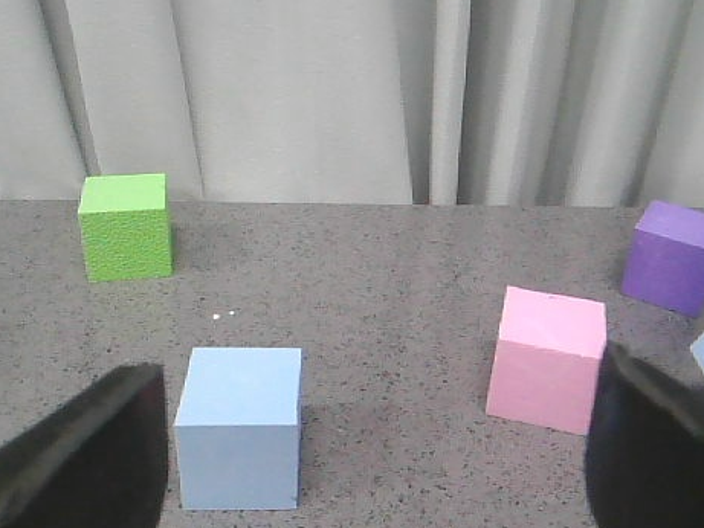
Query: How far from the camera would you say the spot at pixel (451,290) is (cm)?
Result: 58.5 cm.
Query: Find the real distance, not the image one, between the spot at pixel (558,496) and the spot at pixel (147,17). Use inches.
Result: 18.3 in.
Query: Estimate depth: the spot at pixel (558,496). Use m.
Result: 0.415 m.
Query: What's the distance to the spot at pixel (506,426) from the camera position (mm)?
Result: 460 mm.
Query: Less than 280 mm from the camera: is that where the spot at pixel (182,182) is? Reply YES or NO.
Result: NO.
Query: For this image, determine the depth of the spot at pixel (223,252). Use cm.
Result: 62.2 cm.
